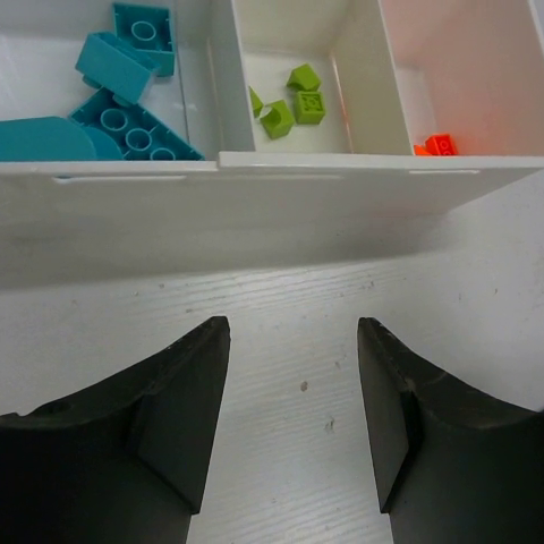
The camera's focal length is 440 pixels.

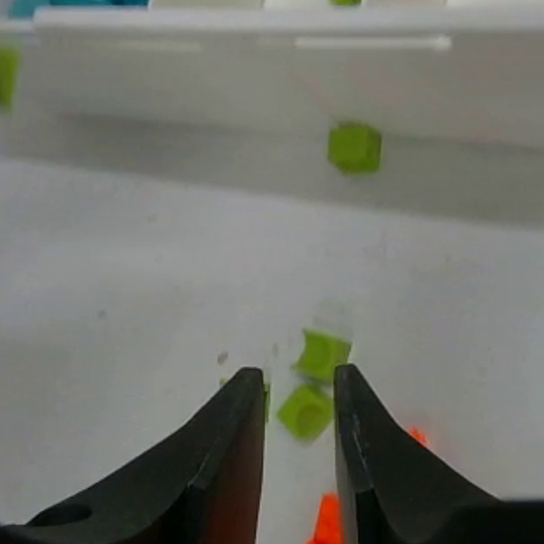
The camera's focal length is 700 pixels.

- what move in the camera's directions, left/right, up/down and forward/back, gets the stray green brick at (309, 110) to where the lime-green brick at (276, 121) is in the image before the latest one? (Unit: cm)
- 2.0 centimeters to the left; 1.1 centimeters down; 1.2 centimeters back
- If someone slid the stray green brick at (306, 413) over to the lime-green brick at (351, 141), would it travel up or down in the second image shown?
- Up
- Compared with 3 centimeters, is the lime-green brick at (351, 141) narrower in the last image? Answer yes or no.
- Yes
